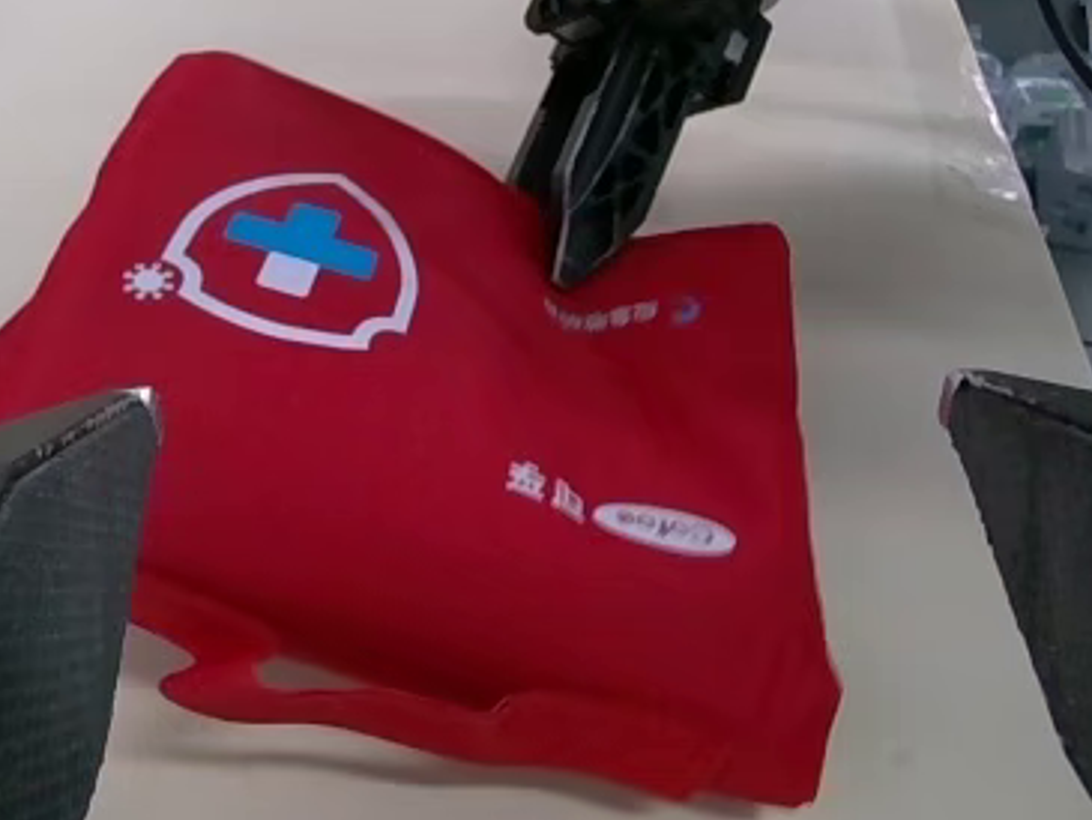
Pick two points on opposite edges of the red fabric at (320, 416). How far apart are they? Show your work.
Actual span ≈ 16.9 cm
Edge pixels: (15, 319), (812, 574)
Span in pixels = √((812 − 15)² + (574 − 319)²) = 837 px
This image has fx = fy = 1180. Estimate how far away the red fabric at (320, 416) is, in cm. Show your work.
Depth = focal length × actual span ÷ span in pixels = 1180 × 16.9 ÷ 837 = 23.8 cm
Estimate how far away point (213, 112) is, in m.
0.281
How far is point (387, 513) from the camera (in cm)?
22.3
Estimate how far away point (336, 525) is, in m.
0.221
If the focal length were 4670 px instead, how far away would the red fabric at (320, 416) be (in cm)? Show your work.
Depth = focal length × actual span ÷ span in pixels = 4670 × 16.9 ÷ 837 = 94.3 cm
